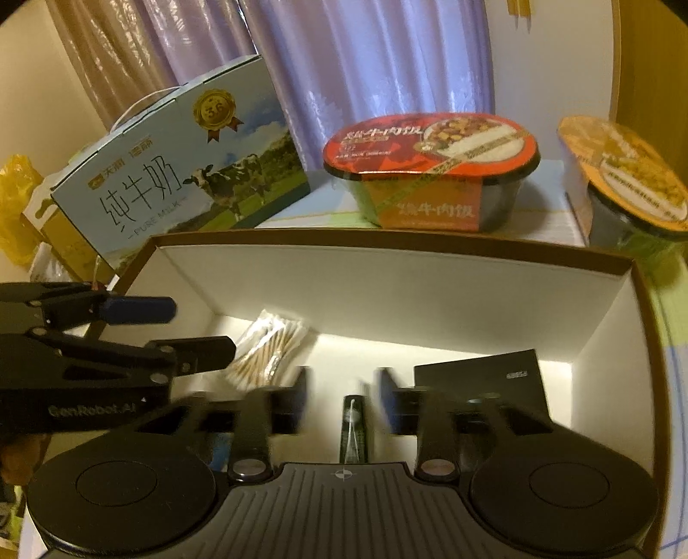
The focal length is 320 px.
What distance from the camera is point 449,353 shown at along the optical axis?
8.77 inches

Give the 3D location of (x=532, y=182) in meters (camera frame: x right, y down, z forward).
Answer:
(0.234, -0.129, 0.317)

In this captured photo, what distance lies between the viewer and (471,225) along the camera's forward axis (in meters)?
0.266

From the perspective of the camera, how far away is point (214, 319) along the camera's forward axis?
31.0 cm

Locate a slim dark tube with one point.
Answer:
(354, 428)

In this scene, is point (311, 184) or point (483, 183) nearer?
point (483, 183)

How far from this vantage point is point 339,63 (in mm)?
975

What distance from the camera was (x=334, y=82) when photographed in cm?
104.2

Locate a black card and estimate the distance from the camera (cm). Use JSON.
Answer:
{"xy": [485, 374], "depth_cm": 16.8}

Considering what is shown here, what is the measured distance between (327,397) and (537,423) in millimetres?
185

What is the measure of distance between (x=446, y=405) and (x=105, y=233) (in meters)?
0.368

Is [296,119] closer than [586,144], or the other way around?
[586,144]

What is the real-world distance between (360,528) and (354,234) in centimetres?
14.8

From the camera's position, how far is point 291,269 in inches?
8.27

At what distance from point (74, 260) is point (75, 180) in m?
0.887

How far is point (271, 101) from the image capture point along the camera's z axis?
309 millimetres

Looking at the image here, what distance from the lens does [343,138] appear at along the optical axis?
30.8 centimetres

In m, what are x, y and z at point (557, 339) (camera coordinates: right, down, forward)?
(0.144, 0.033, 0.171)

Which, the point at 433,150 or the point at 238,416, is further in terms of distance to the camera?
the point at 433,150
